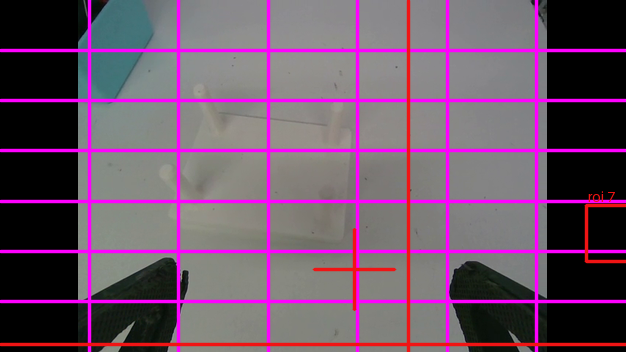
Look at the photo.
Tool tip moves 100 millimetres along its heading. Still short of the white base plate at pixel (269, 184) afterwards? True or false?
True.
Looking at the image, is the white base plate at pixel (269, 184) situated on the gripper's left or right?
The lateral correction needed for the white base plate at pixel (269, 184) is to the left.
